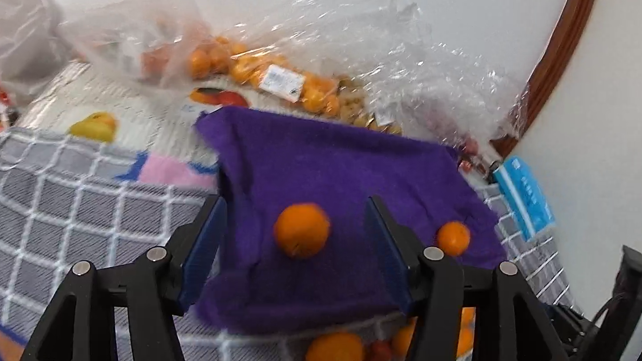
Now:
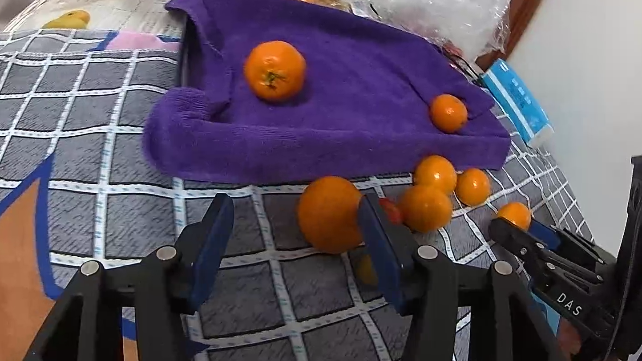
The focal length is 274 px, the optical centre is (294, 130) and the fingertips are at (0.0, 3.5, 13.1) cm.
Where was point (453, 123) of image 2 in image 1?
[456, 250]
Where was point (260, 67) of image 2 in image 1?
[288, 239]
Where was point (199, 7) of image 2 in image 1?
[230, 147]
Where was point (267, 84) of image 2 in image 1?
[293, 252]
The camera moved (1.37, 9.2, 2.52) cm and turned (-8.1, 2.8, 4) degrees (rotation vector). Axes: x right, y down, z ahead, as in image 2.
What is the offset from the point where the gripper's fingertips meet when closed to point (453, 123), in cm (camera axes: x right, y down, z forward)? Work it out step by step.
Same point in image 1: (456, 250)
Lens distortion: too large to triangulate
Depth by eye ≈ 23.9 cm
Right of the camera ≈ 15.7 cm
Down from the camera ≈ -0.7 cm
Offset = (right, down, depth) - fingertips = (15.7, -0.7, 23.9) - (0.0, 3.5, 13.1) = (15.7, -4.2, 10.8) cm
Between the fingers? no
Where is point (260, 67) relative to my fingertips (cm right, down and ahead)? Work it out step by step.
Same point in image 1: (288, 239)
Lens distortion: small
With the camera's turn undone = (288, 239) rotated by (8.1, -2.8, -4) degrees = (281, 197)
Shift in y = 197 - 67 = 130 px
Pixels from centre = 197 - 130 = 67 px
Depth = (focal length · move down - pixels from centre · move ahead) / shift = (274 · 9.2 - 67 · 2.52) / 130 = (2520.8 - 168.84) / 130 = 2351.96 / 130 = 18.1 cm
Right of the camera = (x - centre x) · depth / focal length = (260 - 294) · 18.1 / 274 = -2.2 cm
Down from the camera = (y - centre y) · depth / focal length = (67 - 130) · 18.1 / 274 = -4.2 cm
Offset = (right, down, depth) - fingertips = (-2.2, -4.2, 18.1) - (0.0, 3.5, 13.1) = (-2.2, -7.7, 5.0) cm
Between the fingers? no
